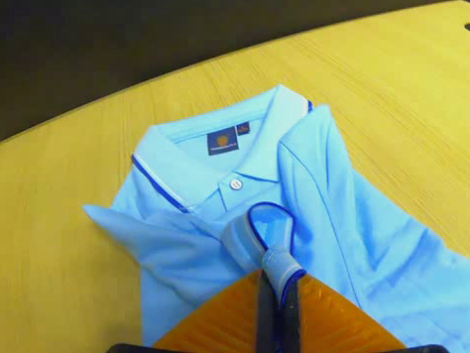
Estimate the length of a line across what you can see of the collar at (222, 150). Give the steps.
Actual size ≈ 14.0 cm
Opposite edges: (145, 176), (291, 128)
Apparent size = √((291 - 145)² + (176 - 128)²) = 154 px
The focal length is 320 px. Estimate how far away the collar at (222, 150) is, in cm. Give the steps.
Depth = focal length × actual size / apparent size = 320 × 14.0 / 154 = 29.1 cm
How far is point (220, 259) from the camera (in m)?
0.186
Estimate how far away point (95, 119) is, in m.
0.336
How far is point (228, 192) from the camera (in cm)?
24.3
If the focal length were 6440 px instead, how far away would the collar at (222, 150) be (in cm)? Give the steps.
Depth = focal length × actual size / apparent size = 6440 × 14.0 / 154 = 585.5 cm
